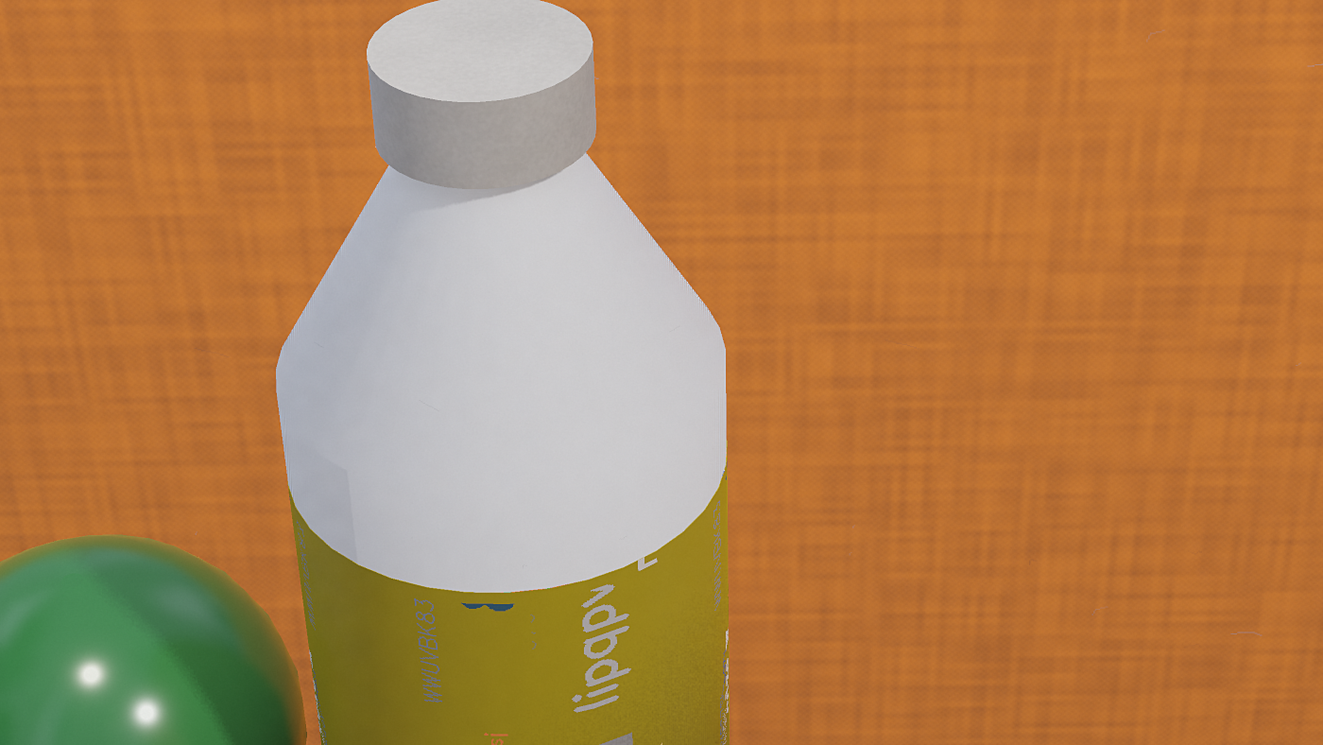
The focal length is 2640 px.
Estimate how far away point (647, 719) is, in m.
0.385
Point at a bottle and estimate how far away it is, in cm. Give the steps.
Pixel: (506, 420)
Opposite edges: (276, 375), (725, 371)
Span in the image = sqrt((725 - 276)**2 + (375 - 371)**2) = 449 px
Actual span ~ 6.3 cm
Depth = focal length * actual span / span in the image = 2640 * 6.3 / 449 = 37.0 cm
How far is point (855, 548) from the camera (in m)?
0.804
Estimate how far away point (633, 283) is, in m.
0.361
